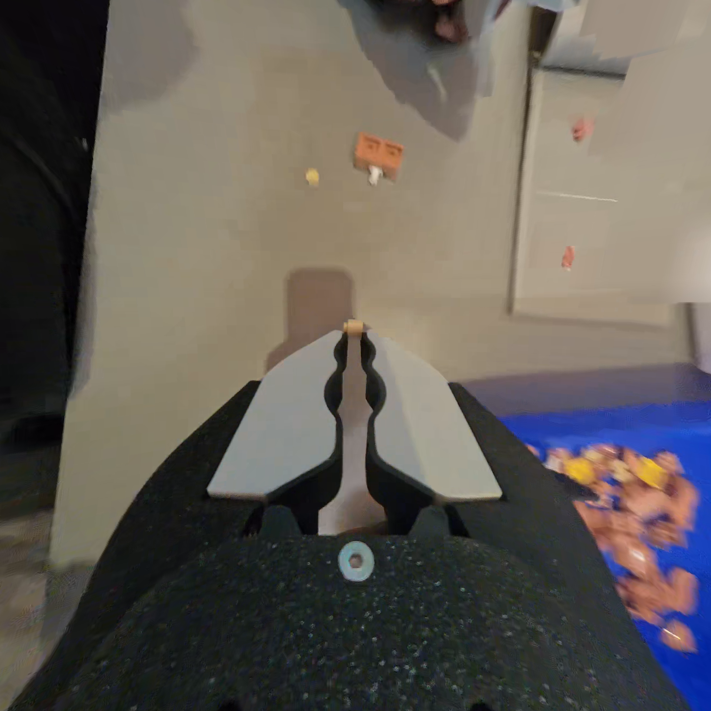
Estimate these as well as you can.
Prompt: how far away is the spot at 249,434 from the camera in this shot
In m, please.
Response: 0.077 metres

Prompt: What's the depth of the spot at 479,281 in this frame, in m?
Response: 0.229 metres

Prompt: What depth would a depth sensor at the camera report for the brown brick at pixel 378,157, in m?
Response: 0.209 metres

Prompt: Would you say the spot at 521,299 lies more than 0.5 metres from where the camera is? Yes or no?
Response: No

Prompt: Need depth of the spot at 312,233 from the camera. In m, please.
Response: 0.225 metres

